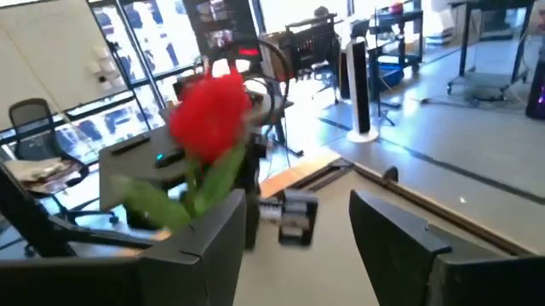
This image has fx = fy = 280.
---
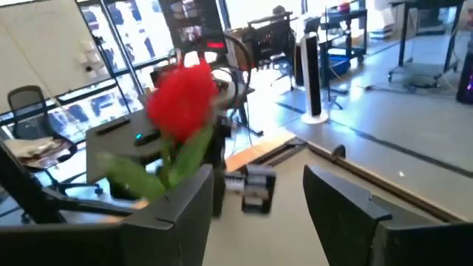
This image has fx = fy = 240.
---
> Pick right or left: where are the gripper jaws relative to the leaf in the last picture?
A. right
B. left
A.
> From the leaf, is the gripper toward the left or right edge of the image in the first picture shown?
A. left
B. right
B.
